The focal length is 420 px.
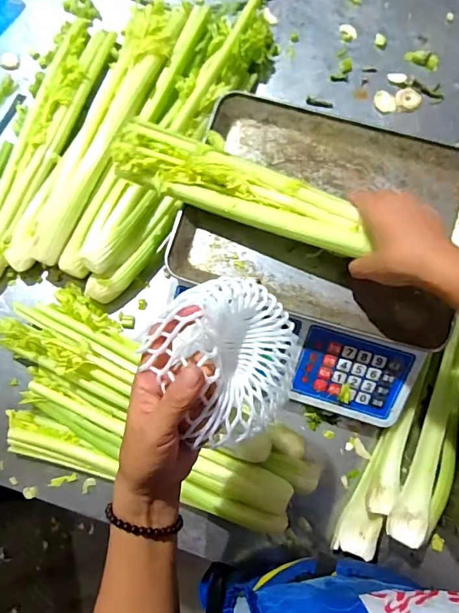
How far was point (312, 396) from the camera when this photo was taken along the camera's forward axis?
20.53 inches

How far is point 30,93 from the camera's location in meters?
0.66

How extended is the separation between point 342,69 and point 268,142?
0.22m

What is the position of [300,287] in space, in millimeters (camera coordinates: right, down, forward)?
(80, -17, 496)

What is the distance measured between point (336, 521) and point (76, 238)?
505 millimetres

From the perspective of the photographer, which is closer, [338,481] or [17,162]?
[338,481]

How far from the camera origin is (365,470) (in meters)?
0.53

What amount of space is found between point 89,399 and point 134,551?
0.876 ft

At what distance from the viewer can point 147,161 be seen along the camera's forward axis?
19.05 inches

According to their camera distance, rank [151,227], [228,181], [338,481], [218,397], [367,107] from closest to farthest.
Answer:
[218,397]
[228,181]
[338,481]
[151,227]
[367,107]

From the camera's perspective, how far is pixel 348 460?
0.54 meters

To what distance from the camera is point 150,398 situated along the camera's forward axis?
30.7 centimetres

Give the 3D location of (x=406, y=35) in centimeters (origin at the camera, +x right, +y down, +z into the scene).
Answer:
(24.7, -37.3, 66.8)

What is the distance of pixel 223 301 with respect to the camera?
31.4 cm

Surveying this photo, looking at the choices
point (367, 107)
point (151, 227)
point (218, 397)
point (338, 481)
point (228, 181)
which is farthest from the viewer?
point (367, 107)

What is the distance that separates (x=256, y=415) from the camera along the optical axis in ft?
1.03

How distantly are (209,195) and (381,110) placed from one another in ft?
1.06

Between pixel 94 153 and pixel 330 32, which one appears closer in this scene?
pixel 94 153

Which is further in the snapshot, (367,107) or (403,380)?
(367,107)

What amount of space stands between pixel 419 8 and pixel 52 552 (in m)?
1.51

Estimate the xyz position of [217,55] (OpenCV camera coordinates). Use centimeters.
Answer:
(-1.9, -32.0, 60.7)

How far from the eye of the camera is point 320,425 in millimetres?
550
